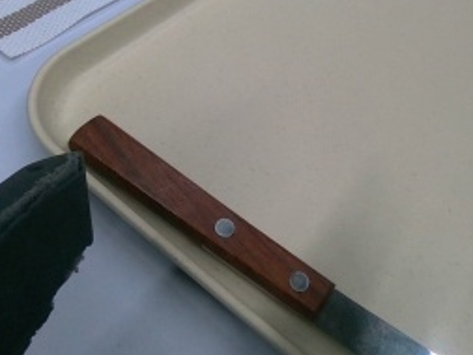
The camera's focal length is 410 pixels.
(1) If the wooden handle were shoved to the left across the picture, would it head toward the middle or the edge?
Solution: the edge
(2) Would the wooden handle sit on the left once the photo is rotated through 180 degrees?
Solution: no
